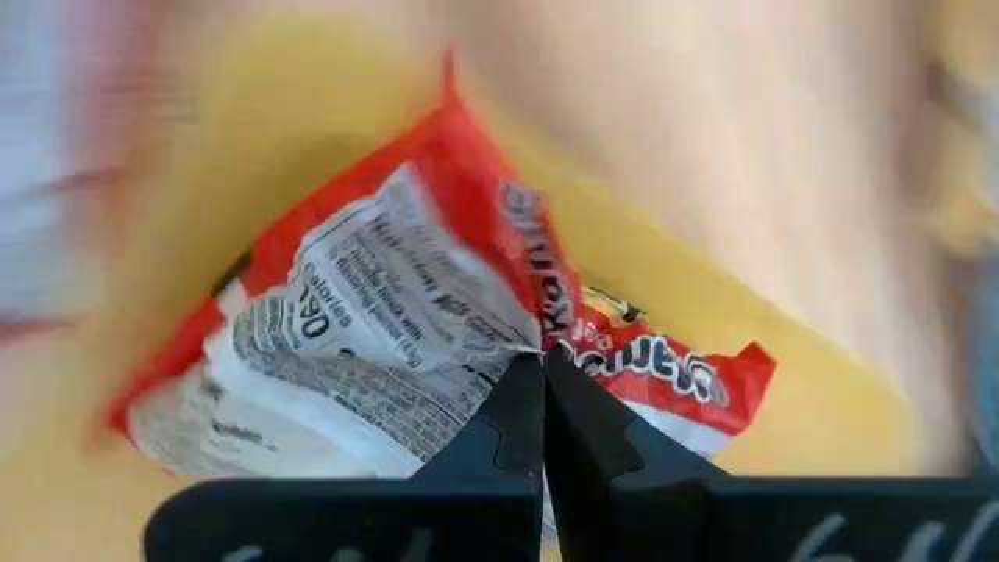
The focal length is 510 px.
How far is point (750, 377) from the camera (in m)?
0.14
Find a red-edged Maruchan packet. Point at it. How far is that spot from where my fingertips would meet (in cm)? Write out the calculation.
Where the fingertips would meet: pixel (545, 370), depth ≈ 10.9 cm
Red-edged Maruchan packet: pixel (328, 369), depth ≈ 11.5 cm
Forward = object depth − fingertip depth = 11.5 − 10.9 = 0.6 cm
Right of the fingertips ≈ -4.9 cm
Down from the fingertips ≈ 0.1 cm
Straight-line distance = √(forward² + right² + down²) = √(0.6² + (-4.9)² + 0.1²) = 4.9 cm
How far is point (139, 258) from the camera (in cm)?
13.6
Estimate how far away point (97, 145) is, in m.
0.13
